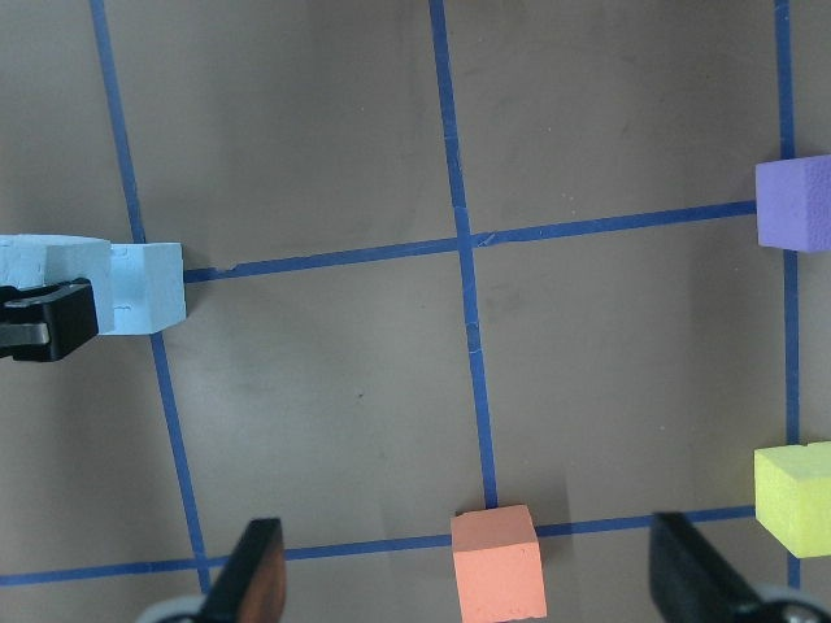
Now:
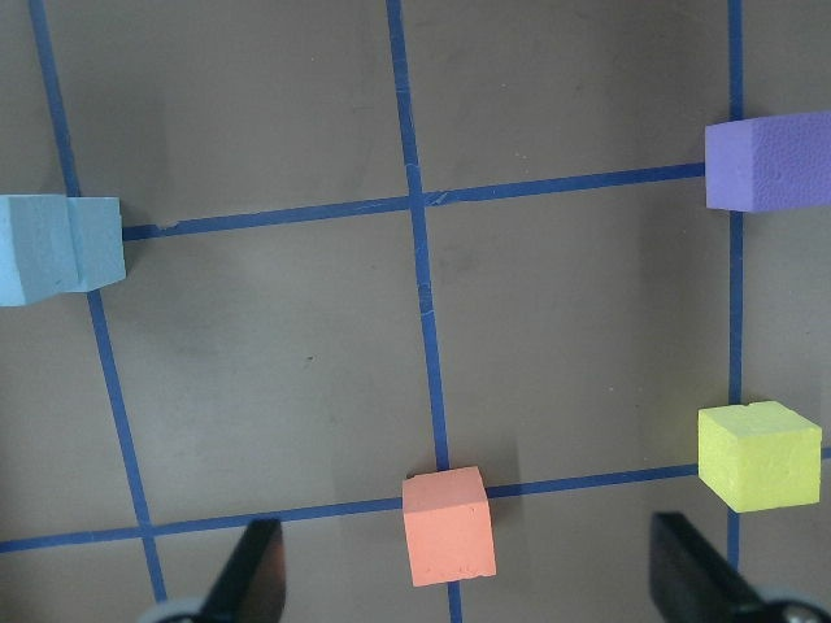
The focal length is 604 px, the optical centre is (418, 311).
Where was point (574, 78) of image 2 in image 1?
[621, 120]
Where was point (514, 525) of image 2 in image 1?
[565, 565]
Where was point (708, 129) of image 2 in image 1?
[758, 167]
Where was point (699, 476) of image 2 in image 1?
[756, 519]
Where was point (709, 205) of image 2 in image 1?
[761, 243]
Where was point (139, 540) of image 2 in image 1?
[195, 571]
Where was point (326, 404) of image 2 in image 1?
[376, 441]
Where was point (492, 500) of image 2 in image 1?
[542, 539]
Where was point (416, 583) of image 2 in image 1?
[466, 621]
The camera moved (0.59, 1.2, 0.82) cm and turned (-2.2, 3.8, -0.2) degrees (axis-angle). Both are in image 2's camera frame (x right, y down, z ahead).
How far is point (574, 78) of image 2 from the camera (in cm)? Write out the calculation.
In image 1: (621, 120)
Lens distortion: small
With the camera's turn undone = (621, 120) rotated by (2.2, -3.8, 0.2) degrees = (580, 99)
Disparity in y = 99 - 78 = 21 px
Pixels from centre = 99 - 311 = -212 px
Depth = (focal length × move down - pixels from centre × move ahead) / disparity = (604 × 1.2 - (-212) × 0.82) / 21 = (724.8 - (-173.84)) / 21 = 898.64 / 21 = 42.8 cm
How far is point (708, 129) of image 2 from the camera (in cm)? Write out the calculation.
In image 1: (758, 167)
Lens distortion: small
With the camera's turn undone = (758, 167) rotated by (2.2, -3.8, 0.2) degrees = (711, 149)
Disparity in y = 149 - 129 = 20 px
Pixels from centre = 149 - 311 = -162 px
Depth = (focal length × move down - pixels from centre × move ahead) / disparity = (604 × 1.2 - (-162) × 0.82) / 20 = (724.8 - (-132.84)) / 20 = 857.64 / 20 = 42.9 cm
